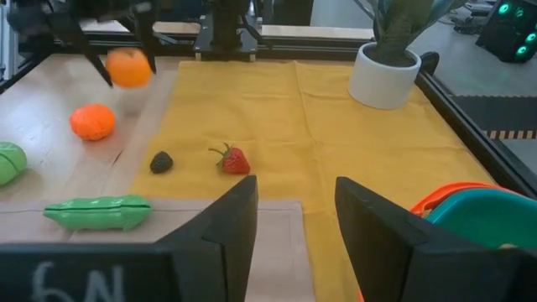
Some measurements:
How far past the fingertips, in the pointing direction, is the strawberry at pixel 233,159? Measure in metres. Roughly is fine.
0.20 metres more.
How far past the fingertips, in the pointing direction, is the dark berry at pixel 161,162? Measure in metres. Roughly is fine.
0.20 metres more.
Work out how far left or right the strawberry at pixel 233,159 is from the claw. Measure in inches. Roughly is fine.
Looks like 2 inches to the left.
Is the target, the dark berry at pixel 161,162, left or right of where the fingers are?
Left for the dark berry at pixel 161,162.
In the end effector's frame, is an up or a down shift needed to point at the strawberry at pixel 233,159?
In the gripper frame, pointing straight at the strawberry at pixel 233,159 requires the gripper to move down.
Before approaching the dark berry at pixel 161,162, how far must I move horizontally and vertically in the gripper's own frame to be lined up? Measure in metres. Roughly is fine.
It's 0.14 metres to the left and 0.07 metres down in the gripper's frame.
